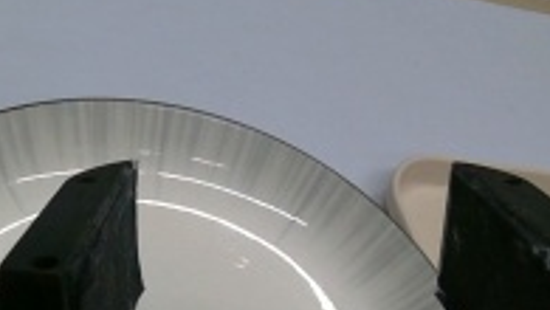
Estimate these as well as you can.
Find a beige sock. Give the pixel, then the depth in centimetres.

not in the image

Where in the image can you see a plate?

(221, 294)

